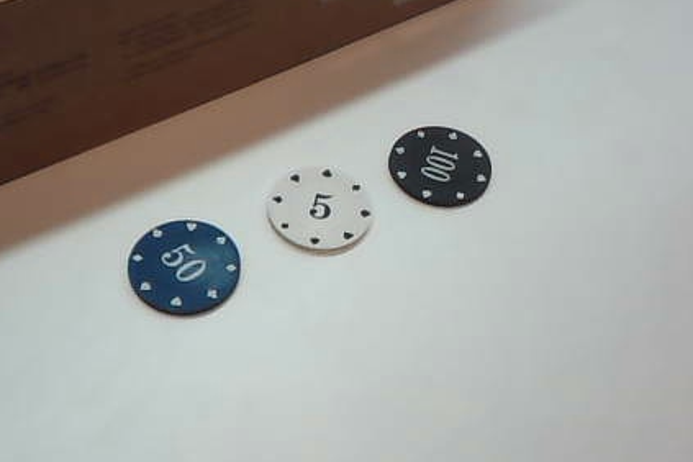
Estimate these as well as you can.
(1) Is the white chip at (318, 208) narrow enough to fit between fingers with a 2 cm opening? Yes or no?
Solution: No
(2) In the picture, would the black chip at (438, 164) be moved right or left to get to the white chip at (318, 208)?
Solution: Left
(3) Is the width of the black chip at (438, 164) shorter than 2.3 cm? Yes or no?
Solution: No
